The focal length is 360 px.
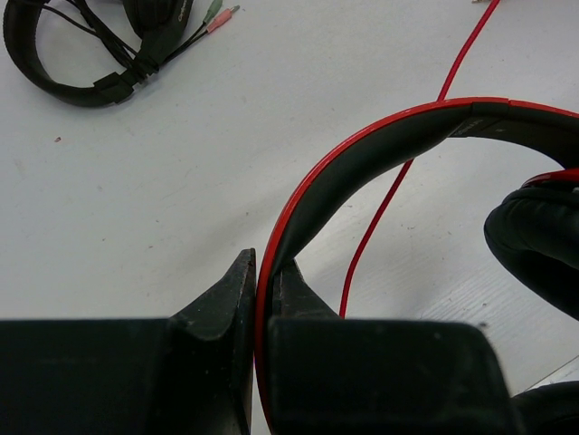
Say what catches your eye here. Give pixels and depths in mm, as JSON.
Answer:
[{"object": "black headphones", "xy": [158, 17], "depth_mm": 328}]

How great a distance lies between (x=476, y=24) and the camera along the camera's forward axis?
0.36 metres

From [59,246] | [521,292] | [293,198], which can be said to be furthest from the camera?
[59,246]

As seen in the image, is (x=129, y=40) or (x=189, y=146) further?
(x=129, y=40)

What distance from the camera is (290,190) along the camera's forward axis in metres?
0.33

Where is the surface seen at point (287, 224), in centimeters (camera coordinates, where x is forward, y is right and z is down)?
(12.1, 0.2, 0.1)

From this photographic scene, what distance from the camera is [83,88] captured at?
1.124 ft

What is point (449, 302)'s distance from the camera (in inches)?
11.77

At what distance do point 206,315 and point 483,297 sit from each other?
28.9 centimetres

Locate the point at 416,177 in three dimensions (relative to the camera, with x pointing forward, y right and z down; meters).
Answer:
(0.326, 0.123, -0.040)

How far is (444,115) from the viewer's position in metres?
0.13

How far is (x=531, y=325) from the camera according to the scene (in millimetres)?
290

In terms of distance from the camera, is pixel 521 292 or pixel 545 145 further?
pixel 521 292

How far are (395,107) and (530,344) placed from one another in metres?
0.24

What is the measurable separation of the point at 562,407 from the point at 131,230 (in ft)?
1.06

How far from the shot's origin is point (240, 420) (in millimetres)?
83

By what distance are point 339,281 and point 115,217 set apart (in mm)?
219

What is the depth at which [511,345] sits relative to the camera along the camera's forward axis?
288mm
